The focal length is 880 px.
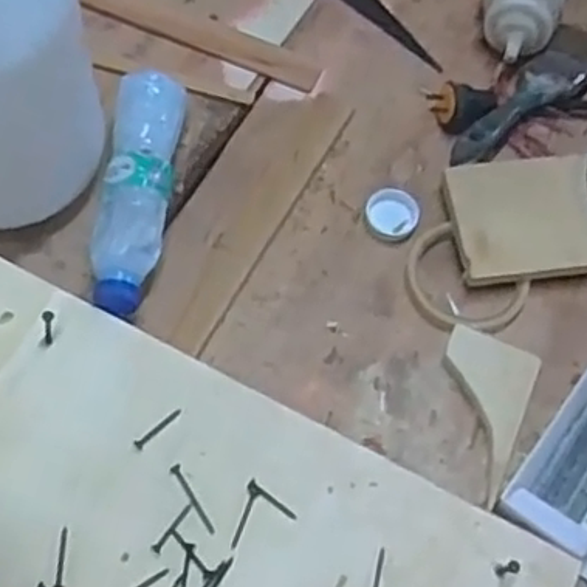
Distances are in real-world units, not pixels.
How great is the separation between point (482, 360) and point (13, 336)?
32.2 cm

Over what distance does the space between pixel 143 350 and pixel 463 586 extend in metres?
0.26

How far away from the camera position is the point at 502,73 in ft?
2.41

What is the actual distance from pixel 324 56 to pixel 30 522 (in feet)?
1.42

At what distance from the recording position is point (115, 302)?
60.7cm

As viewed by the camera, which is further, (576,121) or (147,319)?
(576,121)

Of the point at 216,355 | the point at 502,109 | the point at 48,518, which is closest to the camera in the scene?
the point at 48,518

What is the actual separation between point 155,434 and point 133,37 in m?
0.35

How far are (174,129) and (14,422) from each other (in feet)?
0.79

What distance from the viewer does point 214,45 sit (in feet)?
2.43

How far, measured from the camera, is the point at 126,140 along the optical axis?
64.4 centimetres

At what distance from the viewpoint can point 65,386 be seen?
1.916 ft

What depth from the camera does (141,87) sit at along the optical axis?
2.149ft

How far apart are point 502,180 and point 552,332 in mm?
123

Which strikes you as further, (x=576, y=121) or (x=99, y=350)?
(x=576, y=121)

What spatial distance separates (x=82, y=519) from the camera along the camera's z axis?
1.815ft

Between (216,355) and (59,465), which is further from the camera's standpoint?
(216,355)

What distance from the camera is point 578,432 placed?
1.984 ft

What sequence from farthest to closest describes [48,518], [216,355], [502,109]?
1. [502,109]
2. [216,355]
3. [48,518]

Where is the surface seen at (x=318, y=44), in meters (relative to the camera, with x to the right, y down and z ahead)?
(0.021, -0.212, 0.741)

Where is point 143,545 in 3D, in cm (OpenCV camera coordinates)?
(-9.3, 15.6, 54.9)

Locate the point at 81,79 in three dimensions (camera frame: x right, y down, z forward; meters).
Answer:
(-0.142, -0.143, 0.588)

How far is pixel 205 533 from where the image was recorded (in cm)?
55.2
